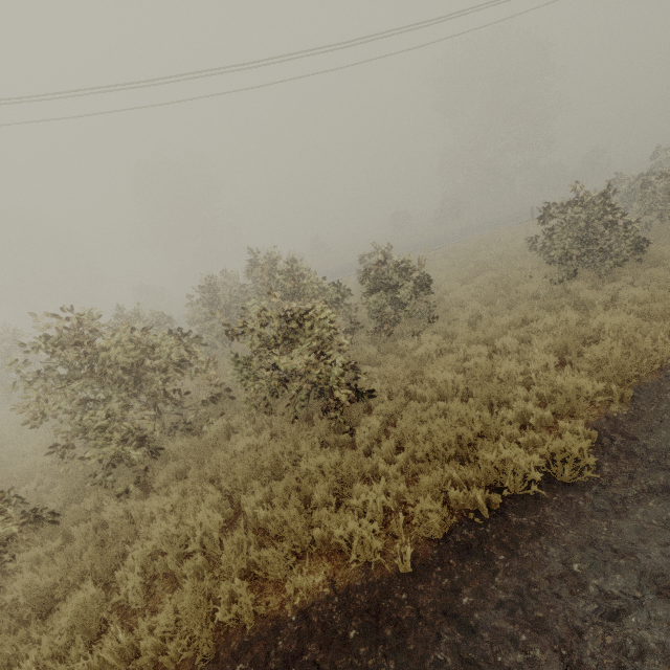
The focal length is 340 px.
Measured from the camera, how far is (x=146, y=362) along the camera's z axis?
6781 mm

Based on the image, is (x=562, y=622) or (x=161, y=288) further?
(x=161, y=288)

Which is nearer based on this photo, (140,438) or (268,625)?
(268,625)

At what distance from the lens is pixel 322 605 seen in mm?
3889

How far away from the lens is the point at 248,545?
4.74m

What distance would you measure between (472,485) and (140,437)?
6.18 m

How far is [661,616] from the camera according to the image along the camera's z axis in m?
3.05

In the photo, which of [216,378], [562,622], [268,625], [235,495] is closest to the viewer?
[562,622]

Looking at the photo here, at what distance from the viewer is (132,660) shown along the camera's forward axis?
390cm

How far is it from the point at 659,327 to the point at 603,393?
318cm

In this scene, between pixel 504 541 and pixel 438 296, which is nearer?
pixel 504 541

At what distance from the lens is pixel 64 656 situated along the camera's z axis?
13.6 feet

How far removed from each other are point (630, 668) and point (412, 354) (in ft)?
19.3

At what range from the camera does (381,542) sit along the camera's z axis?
4.24m

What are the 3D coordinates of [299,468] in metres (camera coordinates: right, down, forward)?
(-0.59, 2.26, 5.66)

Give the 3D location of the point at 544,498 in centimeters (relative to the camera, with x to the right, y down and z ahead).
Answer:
(274, 214, 437)

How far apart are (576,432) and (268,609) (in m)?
4.93

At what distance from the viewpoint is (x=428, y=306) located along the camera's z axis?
34.9 ft

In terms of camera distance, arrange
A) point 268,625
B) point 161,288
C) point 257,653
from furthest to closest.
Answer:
point 161,288
point 268,625
point 257,653
